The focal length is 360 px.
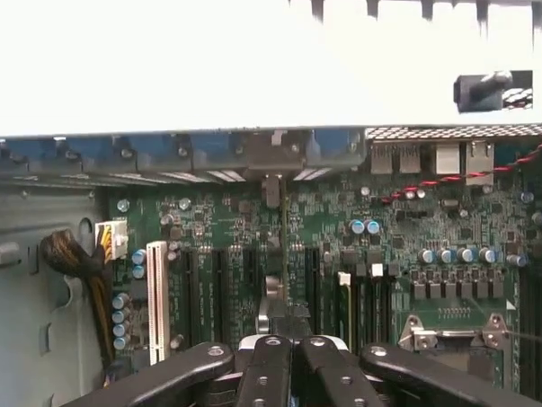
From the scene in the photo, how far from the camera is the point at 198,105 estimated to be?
8.7 centimetres

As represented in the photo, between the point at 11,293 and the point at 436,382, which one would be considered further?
the point at 11,293

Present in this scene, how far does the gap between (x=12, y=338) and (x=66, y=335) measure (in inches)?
1.71

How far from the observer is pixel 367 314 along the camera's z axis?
0.236 m

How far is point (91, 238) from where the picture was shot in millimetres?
227

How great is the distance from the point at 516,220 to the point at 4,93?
28.0 cm

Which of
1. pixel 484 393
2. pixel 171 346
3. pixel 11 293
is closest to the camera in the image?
pixel 484 393

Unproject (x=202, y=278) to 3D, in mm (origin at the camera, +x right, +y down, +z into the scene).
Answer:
(-46, 51, 238)

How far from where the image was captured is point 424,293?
233 millimetres

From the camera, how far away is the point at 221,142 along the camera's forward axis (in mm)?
119

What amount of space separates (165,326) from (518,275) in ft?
0.783

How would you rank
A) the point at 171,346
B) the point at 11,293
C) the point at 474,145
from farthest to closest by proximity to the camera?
the point at 171,346 > the point at 474,145 > the point at 11,293

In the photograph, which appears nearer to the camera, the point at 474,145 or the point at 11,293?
the point at 11,293

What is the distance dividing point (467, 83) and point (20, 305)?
0.198 m

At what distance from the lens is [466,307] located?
0.238 meters

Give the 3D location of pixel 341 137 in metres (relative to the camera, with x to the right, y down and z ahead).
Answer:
(0.023, -0.022, 0.117)

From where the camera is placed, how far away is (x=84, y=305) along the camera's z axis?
21.7 cm

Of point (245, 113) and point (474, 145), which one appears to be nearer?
point (245, 113)

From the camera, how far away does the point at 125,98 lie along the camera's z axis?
0.087 m

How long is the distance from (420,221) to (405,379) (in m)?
0.163

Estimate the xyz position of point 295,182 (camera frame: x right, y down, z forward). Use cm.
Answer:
(1.6, -1.4, 23.7)

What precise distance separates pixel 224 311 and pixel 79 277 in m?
0.094

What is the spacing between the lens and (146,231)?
0.237 meters
